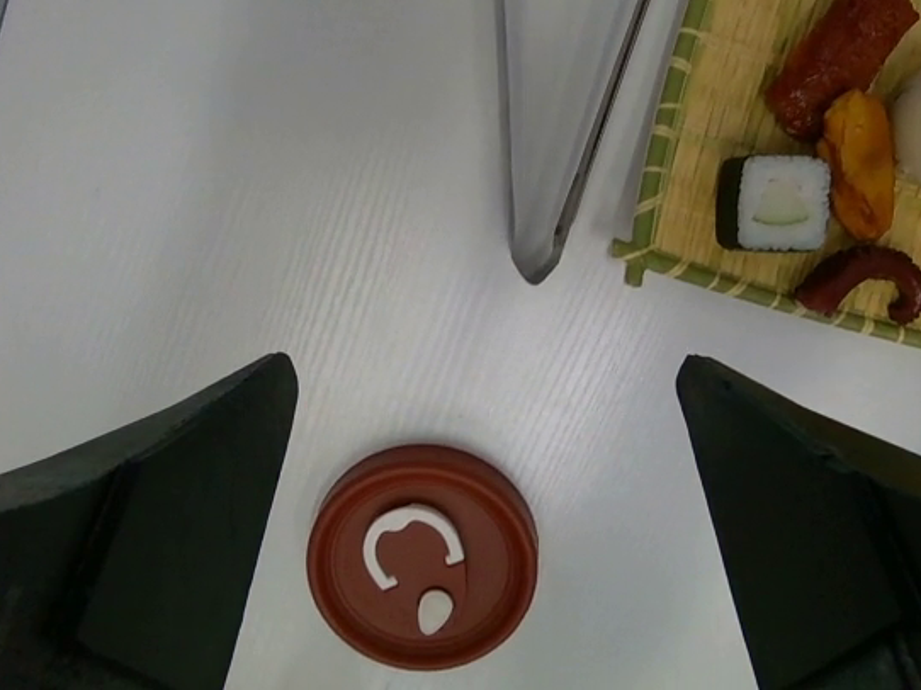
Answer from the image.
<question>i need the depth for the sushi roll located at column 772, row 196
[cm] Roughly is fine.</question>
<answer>~28 centimeters</answer>
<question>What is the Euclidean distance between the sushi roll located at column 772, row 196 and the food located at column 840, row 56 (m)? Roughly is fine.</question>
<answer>~0.06 meters</answer>
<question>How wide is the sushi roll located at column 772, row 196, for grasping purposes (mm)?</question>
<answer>~45 millimeters</answer>
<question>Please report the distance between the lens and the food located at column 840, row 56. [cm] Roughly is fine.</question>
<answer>~27 centimeters</answer>
